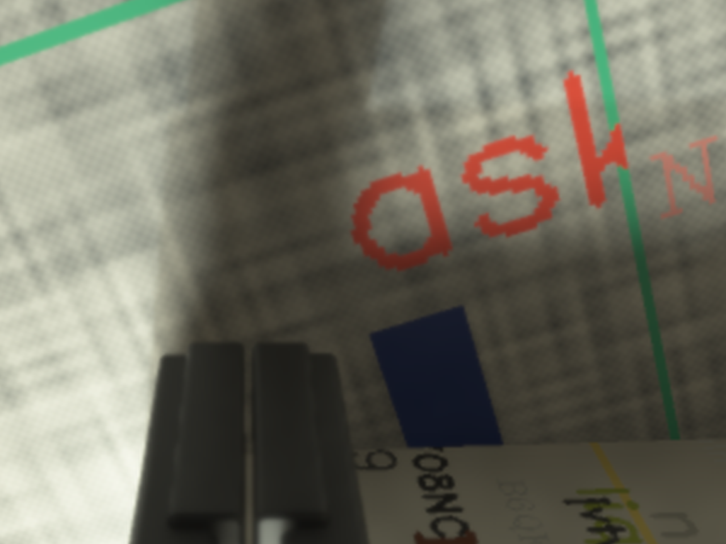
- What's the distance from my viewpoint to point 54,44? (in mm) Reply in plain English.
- In this image, the depth of point 54,44 is roughly 102 millimeters.
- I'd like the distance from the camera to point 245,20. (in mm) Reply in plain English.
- The photo places point 245,20 at a depth of 104 millimeters.
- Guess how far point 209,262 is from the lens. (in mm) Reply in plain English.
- From the viewpoint of this photo, point 209,262 is 118 millimeters away.
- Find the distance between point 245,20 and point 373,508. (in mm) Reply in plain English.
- The actual distance between point 245,20 and point 373,508 is close to 66 millimeters.
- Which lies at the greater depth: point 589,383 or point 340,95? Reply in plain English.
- Between point 589,383 and point 340,95, the greater distance from the camera belongs to point 589,383.
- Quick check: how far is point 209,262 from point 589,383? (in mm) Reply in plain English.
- The actual distance between point 209,262 and point 589,383 is close to 58 millimeters.
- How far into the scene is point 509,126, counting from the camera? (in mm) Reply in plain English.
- In this image, the depth of point 509,126 is roughly 115 millimeters.
